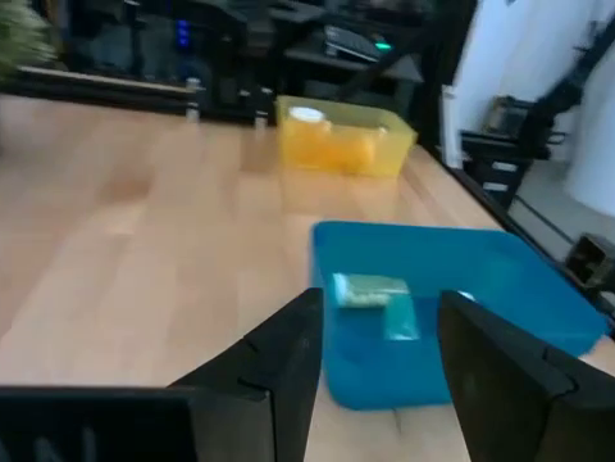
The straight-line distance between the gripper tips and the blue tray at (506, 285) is twenty-eight centimetres.
